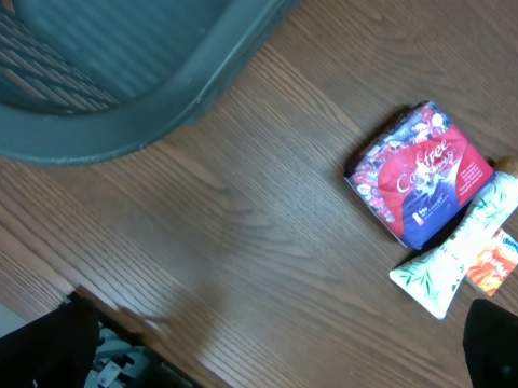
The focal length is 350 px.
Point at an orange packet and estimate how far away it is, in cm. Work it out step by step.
Pixel: (503, 253)
Opposite edges: (476, 286), (513, 240)
Size in pixels = √((513 - 476)² + (286 - 240)²) = 59 px
Physical size ≈ 7.3 cm
Depth = focal length × physical size / size in pixels = 350 × 7.3 / 59 = 43.3 cm
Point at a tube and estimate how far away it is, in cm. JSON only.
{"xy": [428, 276], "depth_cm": 40.3}
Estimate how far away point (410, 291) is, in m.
0.414
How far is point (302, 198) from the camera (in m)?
0.425
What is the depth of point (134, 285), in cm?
40.6
